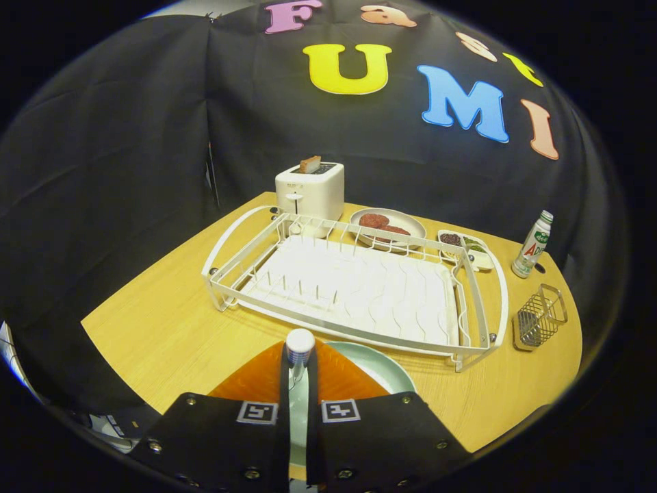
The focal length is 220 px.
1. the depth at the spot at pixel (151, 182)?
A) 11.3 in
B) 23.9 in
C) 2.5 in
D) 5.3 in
B)
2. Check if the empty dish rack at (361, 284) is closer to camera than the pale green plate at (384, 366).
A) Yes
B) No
B)
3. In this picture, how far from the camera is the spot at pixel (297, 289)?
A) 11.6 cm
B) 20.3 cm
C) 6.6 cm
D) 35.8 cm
D)
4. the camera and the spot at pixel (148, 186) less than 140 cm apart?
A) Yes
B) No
A)
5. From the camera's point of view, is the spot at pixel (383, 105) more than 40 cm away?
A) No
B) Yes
B)
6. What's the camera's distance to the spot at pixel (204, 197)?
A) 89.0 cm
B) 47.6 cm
A)
